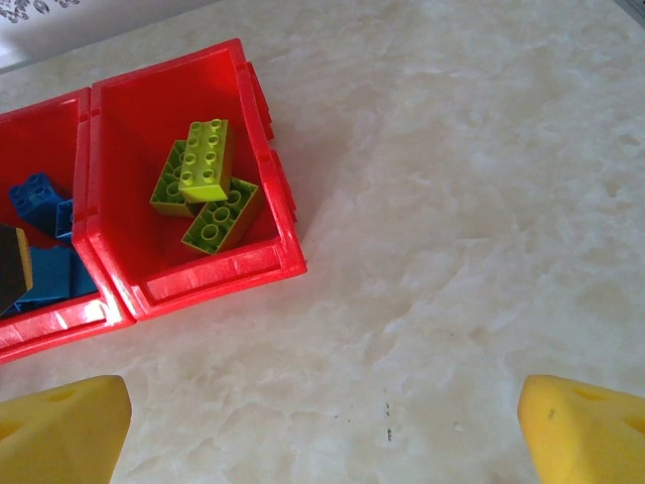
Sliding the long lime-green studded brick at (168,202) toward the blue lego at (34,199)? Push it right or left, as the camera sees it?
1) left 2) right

1) left

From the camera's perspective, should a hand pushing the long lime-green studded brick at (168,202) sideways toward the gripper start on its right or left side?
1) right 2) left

2) left

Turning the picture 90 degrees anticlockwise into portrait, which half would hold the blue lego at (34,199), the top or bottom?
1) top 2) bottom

2) bottom

